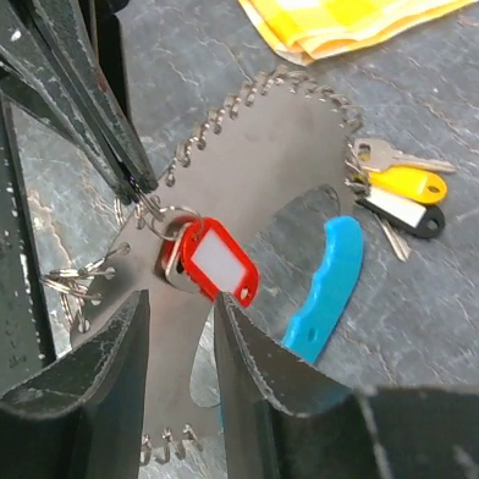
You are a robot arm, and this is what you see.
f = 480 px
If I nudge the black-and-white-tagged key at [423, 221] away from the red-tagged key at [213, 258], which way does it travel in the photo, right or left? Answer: Right
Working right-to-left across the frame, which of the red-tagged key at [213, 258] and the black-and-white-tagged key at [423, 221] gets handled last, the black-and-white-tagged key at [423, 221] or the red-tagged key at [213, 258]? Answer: The red-tagged key
